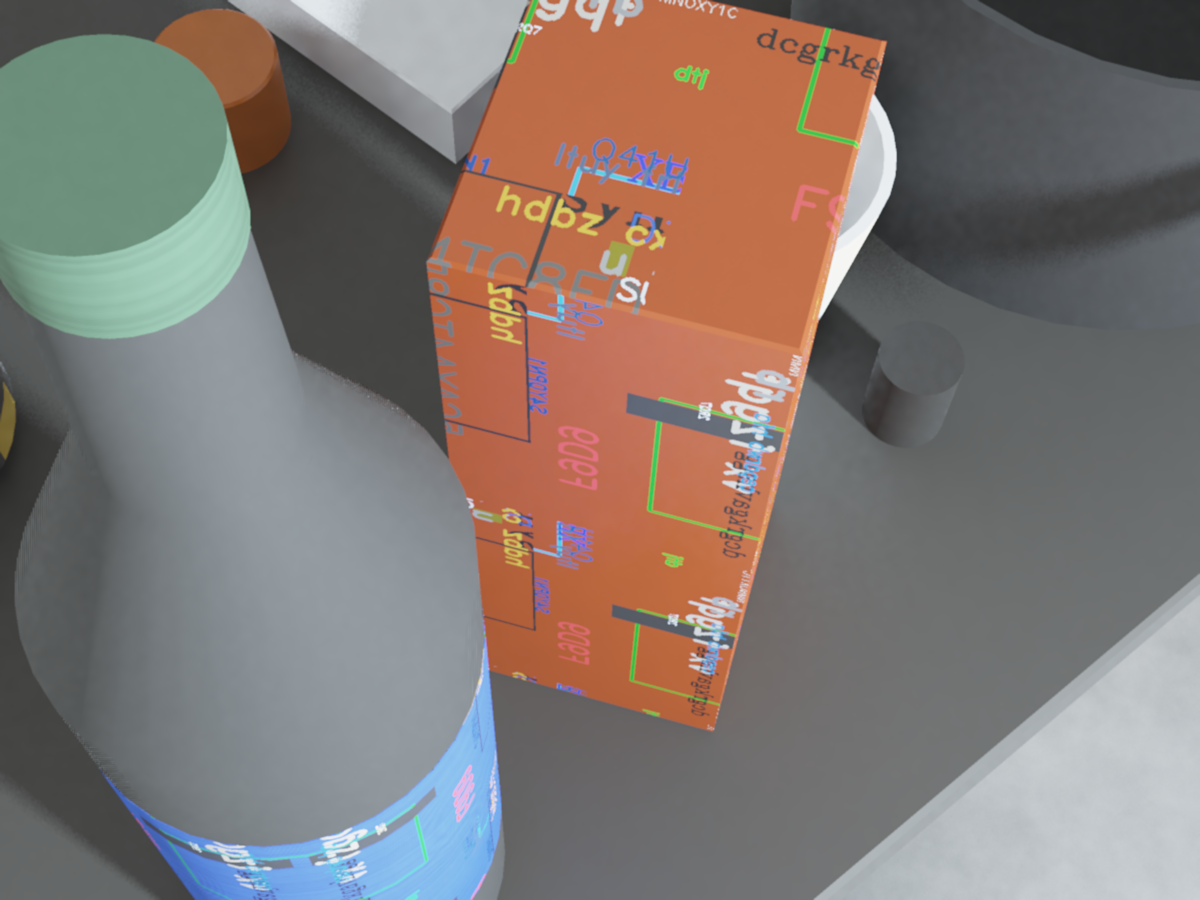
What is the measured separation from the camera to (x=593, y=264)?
31.5cm

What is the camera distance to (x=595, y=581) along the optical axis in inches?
16.44

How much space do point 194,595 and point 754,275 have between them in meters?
0.113

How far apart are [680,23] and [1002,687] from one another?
0.754 ft

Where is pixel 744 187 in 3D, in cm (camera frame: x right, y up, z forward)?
(2.6, 4.6, 32.3)

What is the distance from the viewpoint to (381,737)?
29.1 centimetres

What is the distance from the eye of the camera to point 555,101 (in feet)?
1.084

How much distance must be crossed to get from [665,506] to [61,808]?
19.9cm

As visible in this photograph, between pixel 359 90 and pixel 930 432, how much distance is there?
0.209m

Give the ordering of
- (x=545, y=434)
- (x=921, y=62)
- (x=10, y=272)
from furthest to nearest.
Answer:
(x=921, y=62), (x=545, y=434), (x=10, y=272)

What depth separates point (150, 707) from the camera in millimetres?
276

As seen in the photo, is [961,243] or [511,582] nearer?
[511,582]

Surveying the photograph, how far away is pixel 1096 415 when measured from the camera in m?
0.532

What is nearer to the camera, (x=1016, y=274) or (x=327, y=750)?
(x=327, y=750)

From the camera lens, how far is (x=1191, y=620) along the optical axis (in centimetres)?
128.8

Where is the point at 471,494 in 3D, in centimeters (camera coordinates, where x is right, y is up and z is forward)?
(-2.8, -1.0, 39.5)

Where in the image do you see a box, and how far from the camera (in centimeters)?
[638, 328], 31.5 centimeters

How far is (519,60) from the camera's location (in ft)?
1.098
